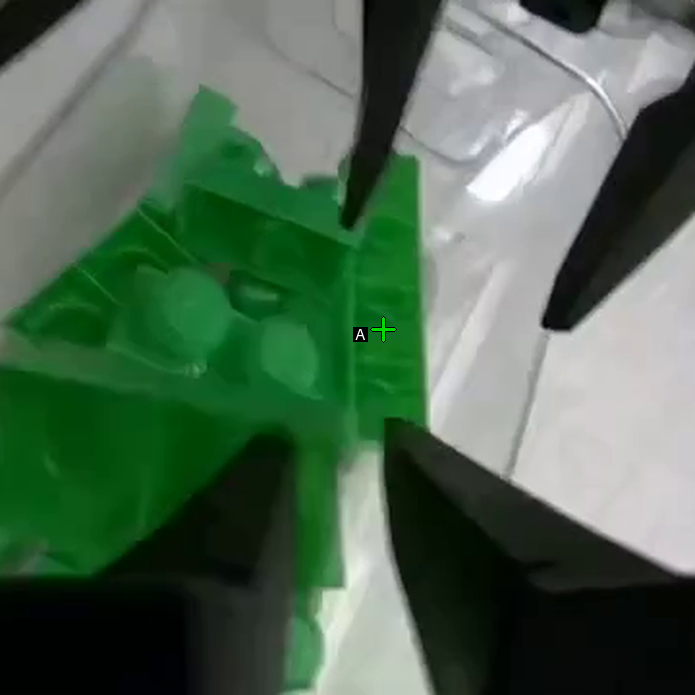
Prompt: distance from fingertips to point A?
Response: approximately 13 cm

